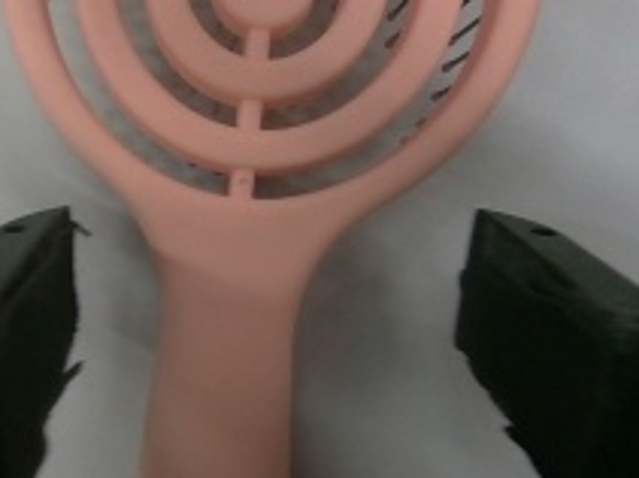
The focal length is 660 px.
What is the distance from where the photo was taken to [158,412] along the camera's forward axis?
9.3 centimetres

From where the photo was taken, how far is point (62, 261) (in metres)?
0.08

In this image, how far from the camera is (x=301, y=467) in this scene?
120 millimetres

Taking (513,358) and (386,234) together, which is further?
(386,234)

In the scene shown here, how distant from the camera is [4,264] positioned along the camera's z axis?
7.1 cm

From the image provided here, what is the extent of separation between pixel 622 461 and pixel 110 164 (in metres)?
0.07

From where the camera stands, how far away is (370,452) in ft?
0.40

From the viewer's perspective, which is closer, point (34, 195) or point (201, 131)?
point (201, 131)

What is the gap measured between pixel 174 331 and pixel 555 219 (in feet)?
0.24

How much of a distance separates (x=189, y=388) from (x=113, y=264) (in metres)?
0.03

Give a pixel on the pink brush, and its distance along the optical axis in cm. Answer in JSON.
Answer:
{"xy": [258, 86], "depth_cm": 9.0}

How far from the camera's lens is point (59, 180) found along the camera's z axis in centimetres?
11.2

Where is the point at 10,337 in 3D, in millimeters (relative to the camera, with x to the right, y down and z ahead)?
(-32, 10, 65)

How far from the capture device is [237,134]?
0.09 m

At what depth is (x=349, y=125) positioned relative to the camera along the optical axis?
0.302ft

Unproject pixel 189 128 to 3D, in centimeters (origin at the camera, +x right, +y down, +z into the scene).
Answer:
(-1.8, -1.5, 9.0)

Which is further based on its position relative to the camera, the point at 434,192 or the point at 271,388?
the point at 434,192

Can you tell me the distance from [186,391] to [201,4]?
2.25 inches
